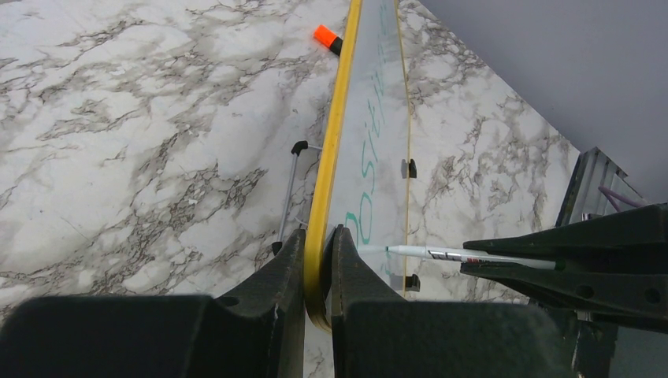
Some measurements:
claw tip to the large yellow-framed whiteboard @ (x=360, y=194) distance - 4.8 centimetres.
